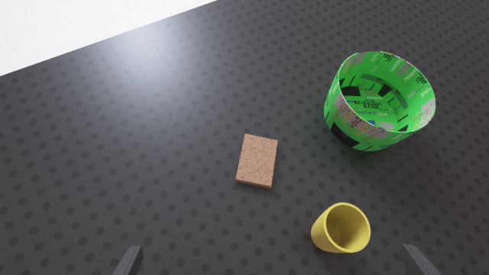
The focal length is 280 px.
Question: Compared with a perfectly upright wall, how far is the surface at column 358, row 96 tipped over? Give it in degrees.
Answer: 90

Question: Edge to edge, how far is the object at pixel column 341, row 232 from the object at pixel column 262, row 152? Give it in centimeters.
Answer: 6

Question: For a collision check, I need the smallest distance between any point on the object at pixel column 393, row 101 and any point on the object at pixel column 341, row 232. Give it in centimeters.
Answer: 10

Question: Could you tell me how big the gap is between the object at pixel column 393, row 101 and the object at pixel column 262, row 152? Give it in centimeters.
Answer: 8

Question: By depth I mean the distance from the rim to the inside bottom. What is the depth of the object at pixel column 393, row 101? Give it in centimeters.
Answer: 7

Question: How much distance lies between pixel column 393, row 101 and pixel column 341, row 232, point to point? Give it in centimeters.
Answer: 22

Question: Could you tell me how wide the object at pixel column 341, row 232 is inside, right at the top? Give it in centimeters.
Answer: 4

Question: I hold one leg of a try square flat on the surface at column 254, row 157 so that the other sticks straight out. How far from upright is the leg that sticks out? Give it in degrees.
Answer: 0

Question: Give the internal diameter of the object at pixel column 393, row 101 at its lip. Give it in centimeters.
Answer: 12

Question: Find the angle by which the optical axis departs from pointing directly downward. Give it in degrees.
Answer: 28

